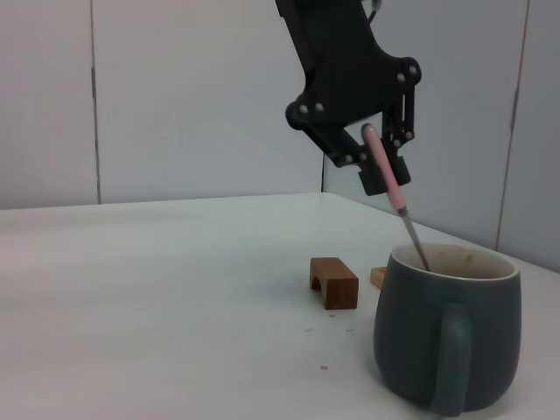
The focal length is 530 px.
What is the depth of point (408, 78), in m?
0.347
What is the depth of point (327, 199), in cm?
97.3
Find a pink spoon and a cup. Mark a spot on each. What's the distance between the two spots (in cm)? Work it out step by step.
Pink spoon: at (385, 172), depth ≈ 35.6 cm
Cup: at (418, 349), depth ≈ 32.0 cm
Difference in the image plane ≈ 11.0 cm
Depth difference = 35.6 - 32.0 = 3.6 cm
Distance = √(difference in the image plane² + depth difference²) = √(11.0² + 3.6²) = 11.6 cm
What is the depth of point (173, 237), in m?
0.675
